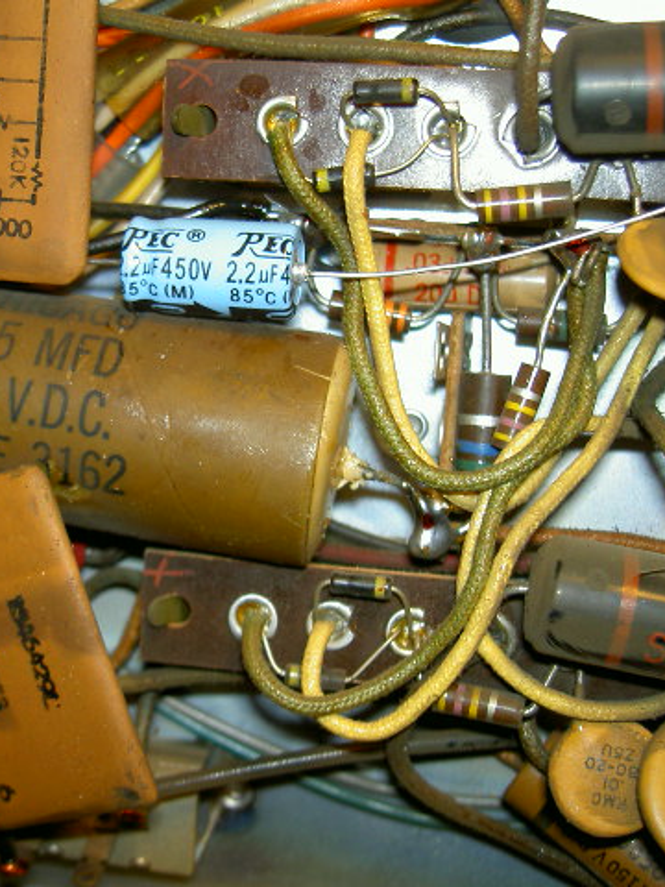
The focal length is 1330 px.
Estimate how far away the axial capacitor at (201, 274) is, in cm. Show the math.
Endpoints: (119, 260), (304, 267)
Actual size ≈ 2.0 cm
Size in pixels = √((304 − 119)² + (267 − 260)²) = 185 px
Depth = focal length × actual size ÷ size in pixels = 1330 × 2.0 ÷ 185 = 14.4 cm
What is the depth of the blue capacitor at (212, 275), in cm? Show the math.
Endpoints: (120, 259), (304, 268)
Actual size ≈ 2.0 cm
Size in pixels = √((304 − 120)² + (268 − 259)²) = 184 px
Depth = focal length × actual size ÷ size in pixels = 1330 × 2.0 ÷ 184 = 14.5 cm
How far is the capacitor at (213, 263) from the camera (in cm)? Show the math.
Endpoints: (119, 264), (302, 272)
Actual size ≈ 2.0 cm
Size in pixels = √((302 − 119)² + (272 − 264)²) = 183 px
Depth = focal length × actual size ÷ size in pixels = 1330 × 2.0 ÷ 183 = 14.5 cm
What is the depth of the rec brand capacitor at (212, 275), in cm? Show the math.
Endpoints: (119, 262), (305, 268)
Actual size ≈ 2.0 cm
Size in pixels = √((305 − 119)² + (268 − 262)²) = 186 px
Depth = focal length × actual size ÷ size in pixels = 1330 × 2.0 ÷ 186 = 14.3 cm
